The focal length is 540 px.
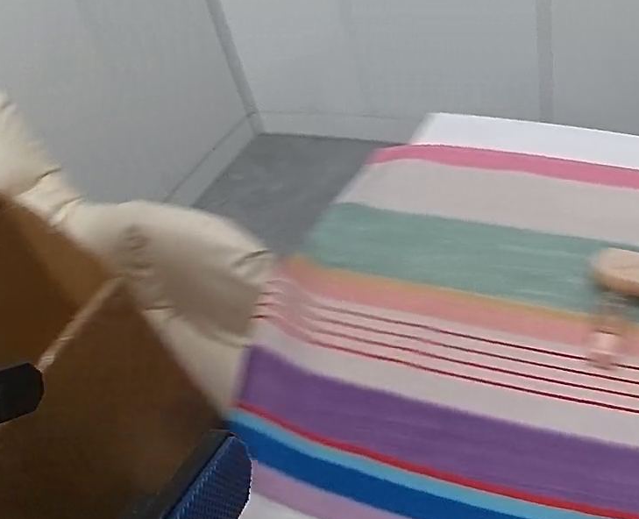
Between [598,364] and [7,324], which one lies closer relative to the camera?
[598,364]

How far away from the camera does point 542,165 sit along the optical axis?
0.530 meters

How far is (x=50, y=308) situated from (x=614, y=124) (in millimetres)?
1109

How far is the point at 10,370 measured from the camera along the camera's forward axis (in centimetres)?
16.9

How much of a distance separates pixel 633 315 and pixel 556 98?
844 mm

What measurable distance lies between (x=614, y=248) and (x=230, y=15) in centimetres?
128.7

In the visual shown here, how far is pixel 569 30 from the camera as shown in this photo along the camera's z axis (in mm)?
935

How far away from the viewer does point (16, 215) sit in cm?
48.0

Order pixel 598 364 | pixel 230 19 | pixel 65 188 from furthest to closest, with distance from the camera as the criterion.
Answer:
pixel 230 19 > pixel 65 188 > pixel 598 364

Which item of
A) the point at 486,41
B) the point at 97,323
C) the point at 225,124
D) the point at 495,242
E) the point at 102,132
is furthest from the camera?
the point at 225,124

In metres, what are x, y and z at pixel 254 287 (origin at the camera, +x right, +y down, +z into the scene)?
(-0.060, 0.025, 0.494)

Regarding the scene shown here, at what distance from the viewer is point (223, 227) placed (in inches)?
19.99

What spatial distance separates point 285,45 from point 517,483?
1301 millimetres

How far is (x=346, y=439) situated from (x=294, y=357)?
90 mm

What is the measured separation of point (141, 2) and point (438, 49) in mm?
750

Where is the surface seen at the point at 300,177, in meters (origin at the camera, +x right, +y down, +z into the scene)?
(-0.056, -0.218, 1.449)

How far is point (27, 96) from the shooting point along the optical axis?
3.360 feet

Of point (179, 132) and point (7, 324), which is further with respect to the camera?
point (179, 132)

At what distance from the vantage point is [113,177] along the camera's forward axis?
4.201ft

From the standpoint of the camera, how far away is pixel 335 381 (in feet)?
1.401

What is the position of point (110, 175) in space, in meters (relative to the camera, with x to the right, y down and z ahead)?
(-0.532, -0.205, 1.269)

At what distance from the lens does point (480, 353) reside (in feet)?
1.315

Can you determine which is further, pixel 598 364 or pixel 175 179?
pixel 175 179
